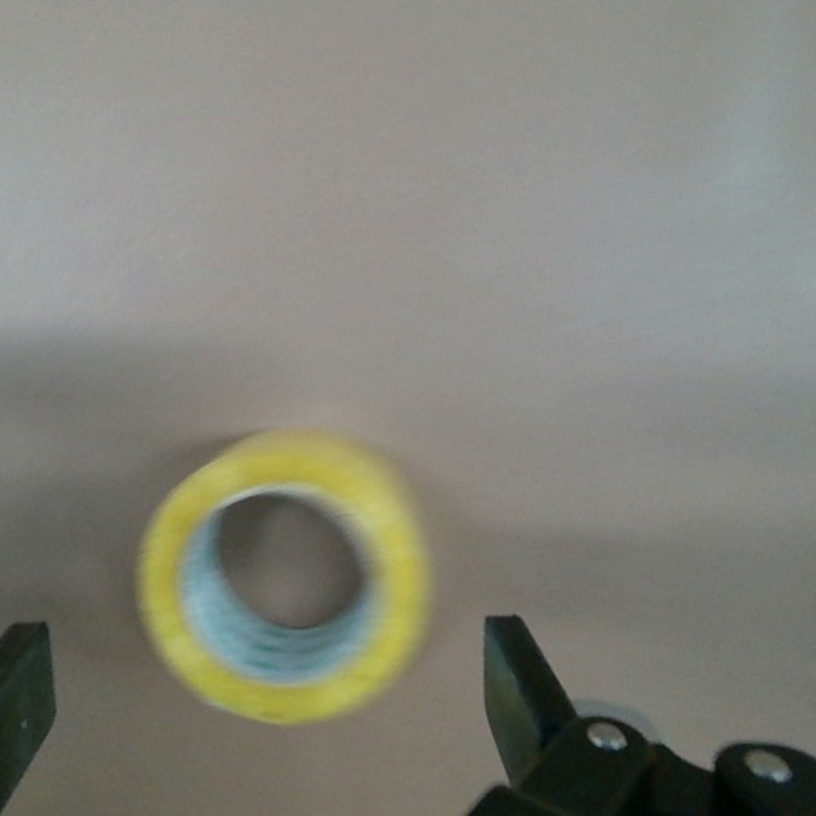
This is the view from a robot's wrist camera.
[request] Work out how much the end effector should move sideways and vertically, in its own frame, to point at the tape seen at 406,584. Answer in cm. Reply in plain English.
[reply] The sideways and vertical offset from the gripper's axis to the tape seen at 406,584 is 4.6 centimeters right and 4.4 centimeters down.
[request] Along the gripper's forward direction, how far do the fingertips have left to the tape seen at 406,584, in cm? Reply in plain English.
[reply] Counting only the direction the gripper points, the tape seen at 406,584 is ahead of the jaw tips by 12.5 centimeters.
